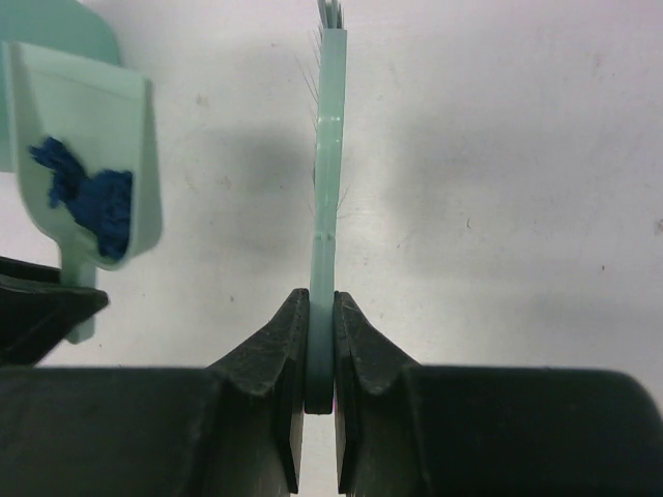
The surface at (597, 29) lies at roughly 32.8cm from the camera.
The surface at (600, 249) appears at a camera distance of 33.0cm.
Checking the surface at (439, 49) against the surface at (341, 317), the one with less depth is the surface at (341, 317).
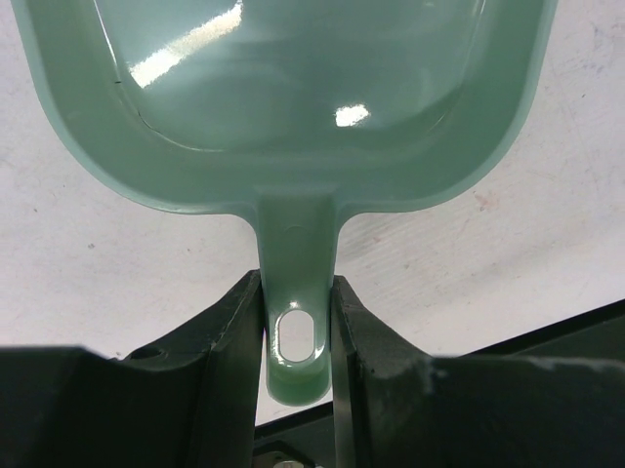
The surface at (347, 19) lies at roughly 12.0cm from the camera.
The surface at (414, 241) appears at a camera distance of 19.8cm.
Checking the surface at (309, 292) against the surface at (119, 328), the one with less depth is the surface at (309, 292).
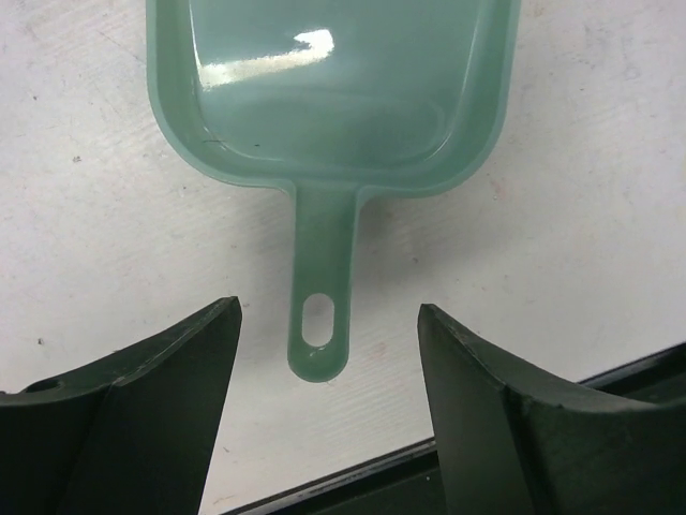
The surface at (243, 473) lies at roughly 24.6cm from the camera.
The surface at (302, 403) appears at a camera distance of 23.4cm.
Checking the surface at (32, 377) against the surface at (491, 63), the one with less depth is the surface at (491, 63).
